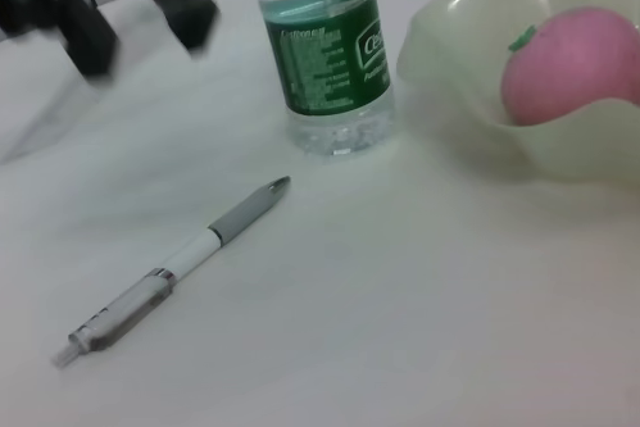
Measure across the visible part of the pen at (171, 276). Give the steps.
Real span ~ 14.8 cm
Edges: (57, 365), (289, 185)
Apparent span = sqrt((289 - 57)**2 + (365 - 185)**2) = 294 px
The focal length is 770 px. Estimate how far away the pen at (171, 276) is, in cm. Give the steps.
Depth = focal length * real span / apparent span = 770 * 14.8 / 294 = 38.8 cm
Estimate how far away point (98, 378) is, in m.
0.33
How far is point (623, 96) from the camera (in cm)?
35.1
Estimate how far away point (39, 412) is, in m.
0.32
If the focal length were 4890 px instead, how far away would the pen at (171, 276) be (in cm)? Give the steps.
Depth = focal length * real span / apparent span = 4890 * 14.8 / 294 = 246.2 cm
